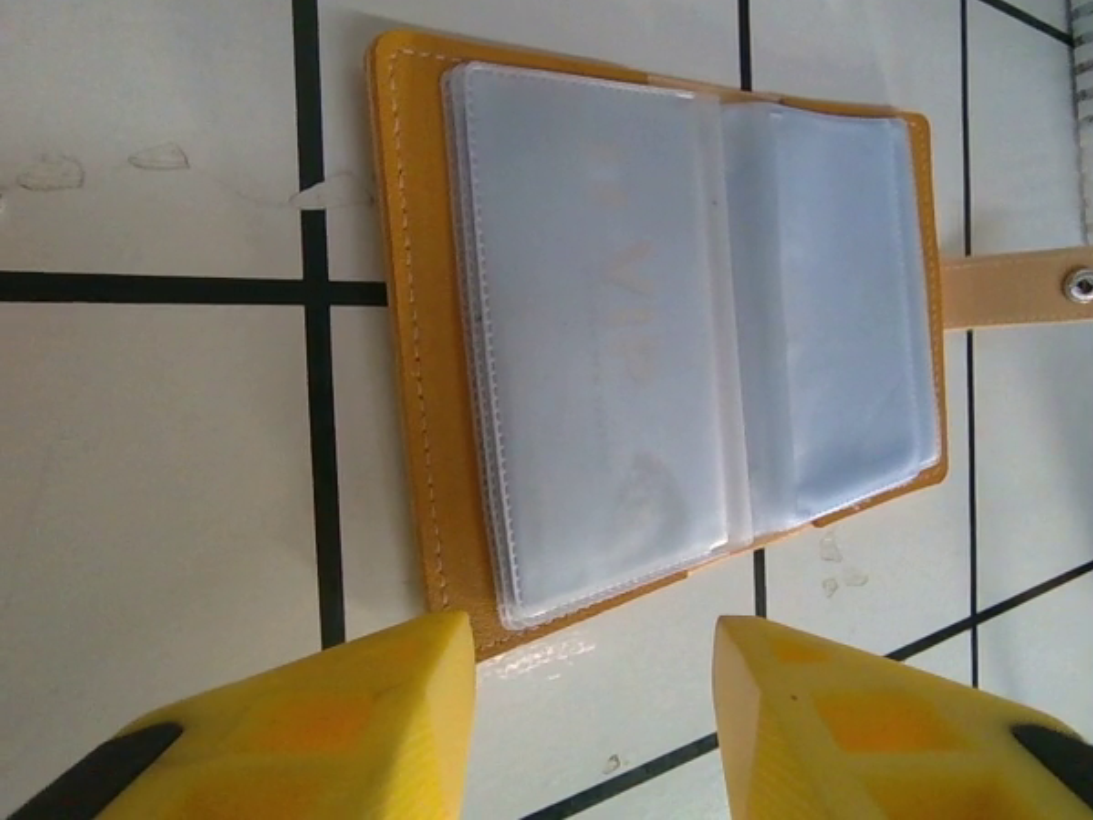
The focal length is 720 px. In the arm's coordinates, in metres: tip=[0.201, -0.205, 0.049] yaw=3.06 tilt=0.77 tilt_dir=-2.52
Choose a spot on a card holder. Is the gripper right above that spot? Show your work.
Card holder: at (657, 327)
Spot straight below the gripper: (464, 589)
Error right in the image ~ 0.040 m
Error up in the image ~ 0.046 m
Image right, in the arm's axes = (cos(yaw), sin(yaw)) = (cos(3.06), sin(3.06)) = (-0.997, 0.082)
Image up, in the arm's axes = (-sin(yaw), cos(yaw)) = (-0.082, -0.997)
Move = error right * image right + error up * image up = 0.040 * (-0.997, 0.082) + 0.046 * (-0.082, -0.997) = (-0.044, -0.043) m
New position = tip + move = (0.201, -0.205) + (-0.044, -0.043) = (0.157, -0.248) m
Length of the move = sqrt((-0.044)**2 + (-0.043)**2) = 0.062 m
Lined up (within 0.02 m)? 0.062 >= 0.02, so no
